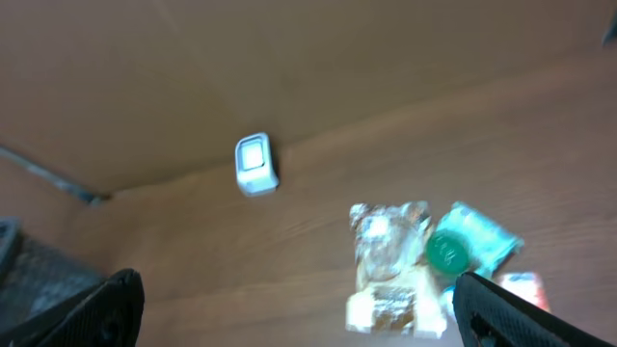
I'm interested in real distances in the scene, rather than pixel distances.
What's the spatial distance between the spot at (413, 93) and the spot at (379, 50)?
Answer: 0.154 metres
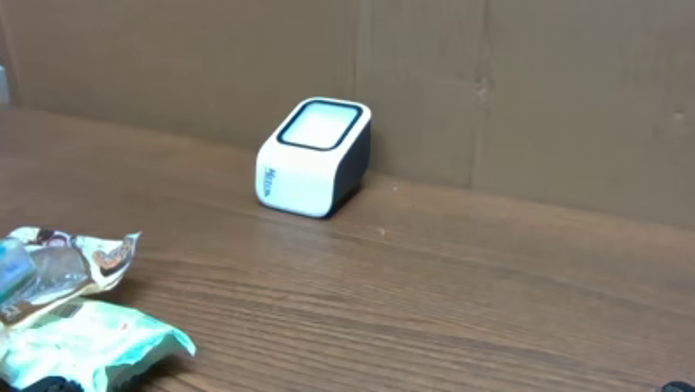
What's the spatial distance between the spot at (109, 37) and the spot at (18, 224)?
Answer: 0.368 metres
